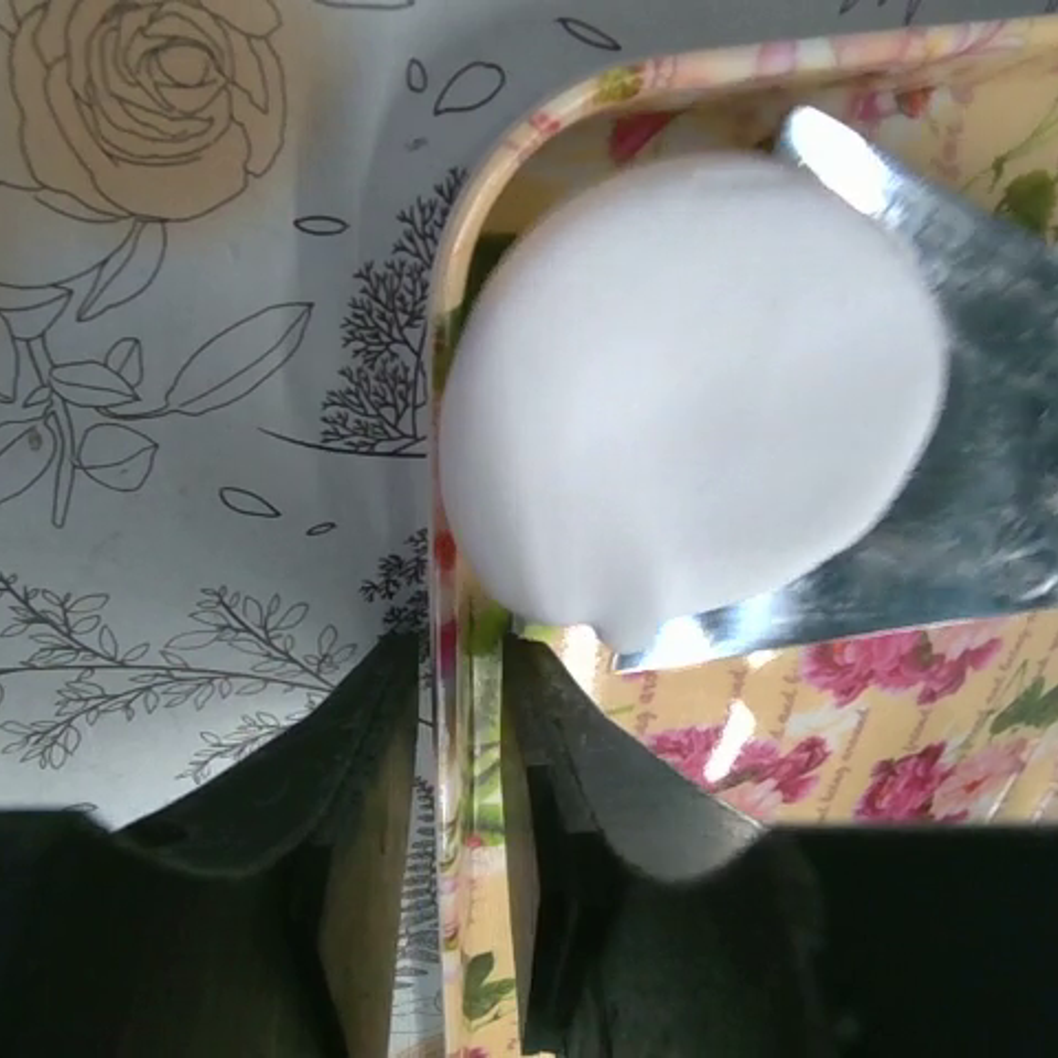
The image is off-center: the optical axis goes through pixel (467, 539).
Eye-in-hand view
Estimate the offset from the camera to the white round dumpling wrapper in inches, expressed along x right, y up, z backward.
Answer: (1.0, 0.6, -4.1)
